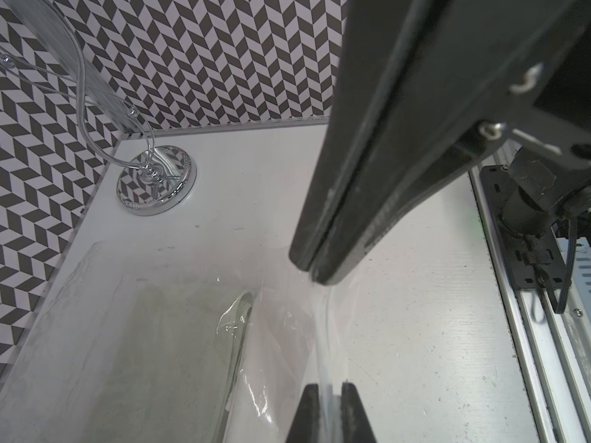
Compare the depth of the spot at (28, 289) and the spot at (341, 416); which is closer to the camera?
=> spot at (341, 416)
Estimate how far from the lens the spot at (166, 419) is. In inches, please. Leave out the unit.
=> 12.7
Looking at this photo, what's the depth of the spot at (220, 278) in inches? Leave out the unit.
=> 15.9
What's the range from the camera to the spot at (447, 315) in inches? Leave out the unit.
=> 13.0
